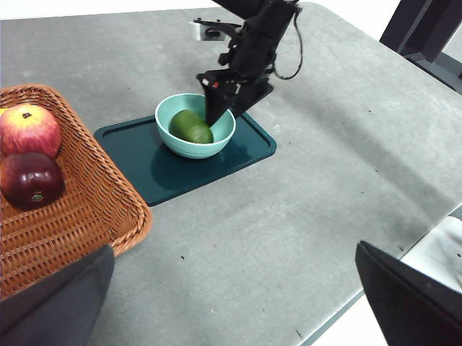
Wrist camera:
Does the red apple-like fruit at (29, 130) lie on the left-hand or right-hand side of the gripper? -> Left.
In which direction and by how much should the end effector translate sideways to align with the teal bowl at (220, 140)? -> Left 0.024 metres.
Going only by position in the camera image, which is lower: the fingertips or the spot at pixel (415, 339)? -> The spot at pixel (415, 339).
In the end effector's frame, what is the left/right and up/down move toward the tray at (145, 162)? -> Left 0.135 metres and down 0.083 metres.
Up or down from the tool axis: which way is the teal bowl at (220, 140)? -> Down.
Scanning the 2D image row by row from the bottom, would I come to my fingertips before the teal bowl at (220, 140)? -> Yes.
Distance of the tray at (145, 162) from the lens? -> 0.484 metres.
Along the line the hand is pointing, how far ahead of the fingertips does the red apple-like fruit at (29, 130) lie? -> 0.273 metres.
